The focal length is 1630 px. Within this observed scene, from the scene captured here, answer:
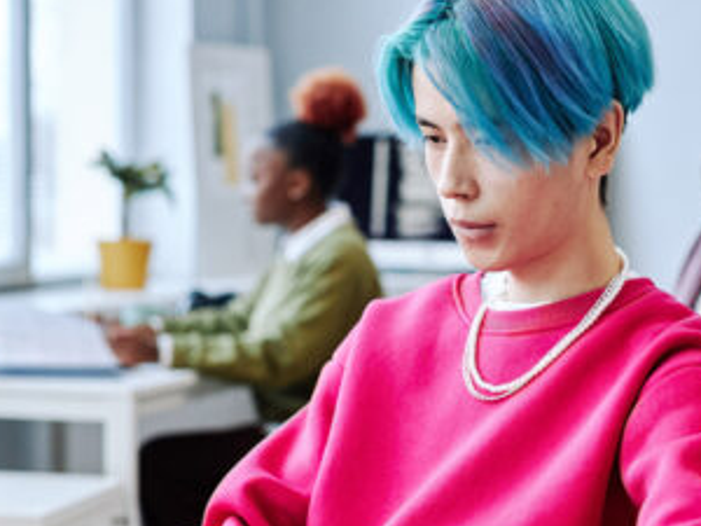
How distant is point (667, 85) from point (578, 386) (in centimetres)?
386

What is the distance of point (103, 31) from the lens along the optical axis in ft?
15.4

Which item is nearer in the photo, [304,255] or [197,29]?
[304,255]

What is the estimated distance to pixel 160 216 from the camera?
4935 mm

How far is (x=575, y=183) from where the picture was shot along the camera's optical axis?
122 cm

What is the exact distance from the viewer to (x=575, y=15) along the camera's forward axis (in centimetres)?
115

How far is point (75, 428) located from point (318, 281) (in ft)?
2.98

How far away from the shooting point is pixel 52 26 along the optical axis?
14.4ft

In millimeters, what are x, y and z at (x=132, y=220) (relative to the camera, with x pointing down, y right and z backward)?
(-124, -653, -4943)

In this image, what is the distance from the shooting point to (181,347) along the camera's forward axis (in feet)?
10.2

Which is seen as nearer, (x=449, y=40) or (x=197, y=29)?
(x=449, y=40)

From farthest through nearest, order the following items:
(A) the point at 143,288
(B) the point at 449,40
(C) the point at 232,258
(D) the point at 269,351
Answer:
(C) the point at 232,258 > (A) the point at 143,288 > (D) the point at 269,351 > (B) the point at 449,40

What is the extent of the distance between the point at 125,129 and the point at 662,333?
12.3 feet

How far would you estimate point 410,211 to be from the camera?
4880mm

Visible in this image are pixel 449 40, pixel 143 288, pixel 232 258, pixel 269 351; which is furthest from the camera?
pixel 232 258

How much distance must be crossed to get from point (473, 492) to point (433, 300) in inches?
8.5

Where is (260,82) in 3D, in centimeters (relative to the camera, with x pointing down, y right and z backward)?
(-55, -27, -504)

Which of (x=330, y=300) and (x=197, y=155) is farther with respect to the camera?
(x=197, y=155)

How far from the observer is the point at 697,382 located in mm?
1136

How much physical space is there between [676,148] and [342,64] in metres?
1.09

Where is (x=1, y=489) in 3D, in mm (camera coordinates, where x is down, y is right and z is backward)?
(373, -574, -2702)

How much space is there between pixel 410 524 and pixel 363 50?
412 centimetres

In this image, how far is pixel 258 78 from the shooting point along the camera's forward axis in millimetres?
5035
